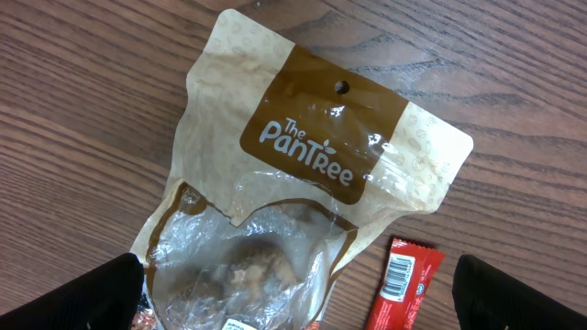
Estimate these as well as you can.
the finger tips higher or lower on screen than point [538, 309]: higher
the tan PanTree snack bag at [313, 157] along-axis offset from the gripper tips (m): 0.070
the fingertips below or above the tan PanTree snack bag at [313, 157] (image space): below
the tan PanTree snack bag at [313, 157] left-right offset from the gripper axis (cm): right 1.1
